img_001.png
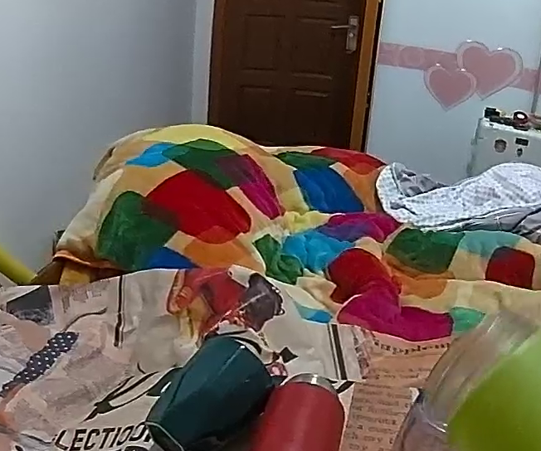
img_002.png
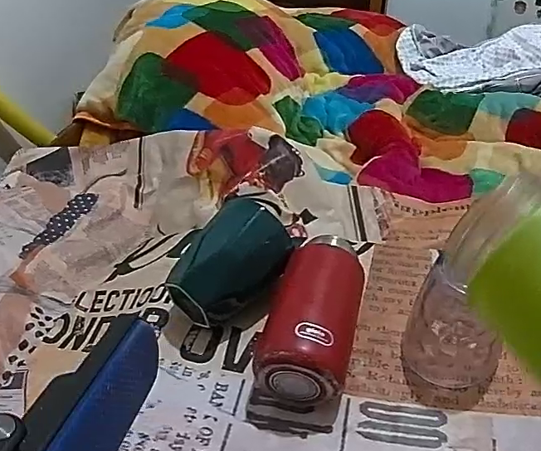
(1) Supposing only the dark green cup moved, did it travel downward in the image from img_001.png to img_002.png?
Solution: no
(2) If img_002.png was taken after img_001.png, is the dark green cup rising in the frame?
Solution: yes
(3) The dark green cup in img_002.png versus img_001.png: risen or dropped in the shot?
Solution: risen
